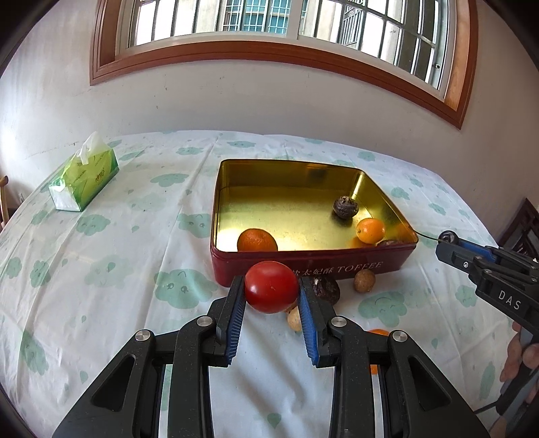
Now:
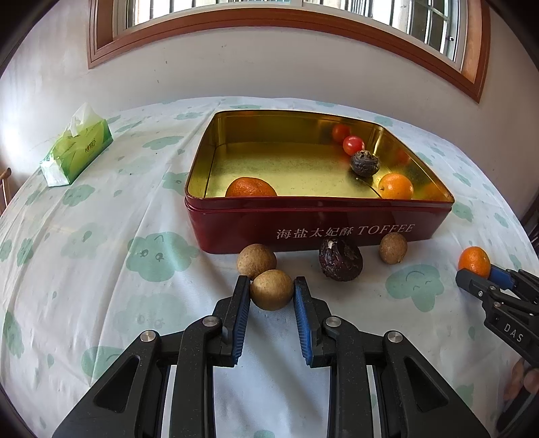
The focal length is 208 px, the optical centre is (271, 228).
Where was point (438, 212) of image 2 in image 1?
[404, 250]
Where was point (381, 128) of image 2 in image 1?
[362, 173]
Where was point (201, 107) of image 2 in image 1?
[201, 141]
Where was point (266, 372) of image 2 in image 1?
[273, 371]
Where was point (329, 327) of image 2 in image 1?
on the gripper
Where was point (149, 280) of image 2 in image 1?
[177, 308]
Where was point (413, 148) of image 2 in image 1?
[390, 186]
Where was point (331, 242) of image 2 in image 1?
[316, 279]
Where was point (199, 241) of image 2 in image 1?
[217, 278]
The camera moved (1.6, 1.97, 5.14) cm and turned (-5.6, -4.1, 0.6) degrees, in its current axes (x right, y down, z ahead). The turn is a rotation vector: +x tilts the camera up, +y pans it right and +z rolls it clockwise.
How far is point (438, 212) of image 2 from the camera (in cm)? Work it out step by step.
In image 1: (404, 250)
Lens distortion: too large to triangulate
Depth ≈ 14.2 cm
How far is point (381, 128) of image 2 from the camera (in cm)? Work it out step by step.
In image 1: (362, 173)
Lens distortion: too large to triangulate
Depth ≈ 24.3 cm
